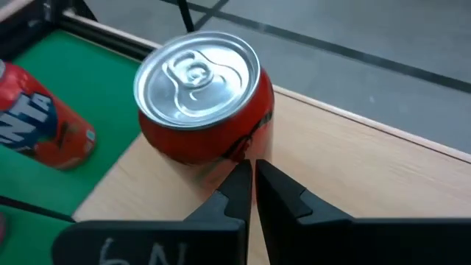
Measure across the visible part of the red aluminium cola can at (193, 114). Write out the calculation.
Physical size ≈ 6.0 cm
Opposite edges: (148, 140), (266, 74)
Size in pixels = √((266 − 148)² + (140 − 74)²) = 135 px
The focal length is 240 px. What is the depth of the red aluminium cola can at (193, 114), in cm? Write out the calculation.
Distance = focal length × physical size / size in pixels = 240 × 6.0 / 135 = 10.7 cm
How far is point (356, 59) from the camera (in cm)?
136.7
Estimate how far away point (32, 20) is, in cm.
41.8
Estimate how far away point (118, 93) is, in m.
0.330
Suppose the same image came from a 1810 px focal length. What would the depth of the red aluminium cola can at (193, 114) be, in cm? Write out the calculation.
Distance = focal length × physical size / size in pixels = 1810 × 6.0 / 135 = 80.4 cm
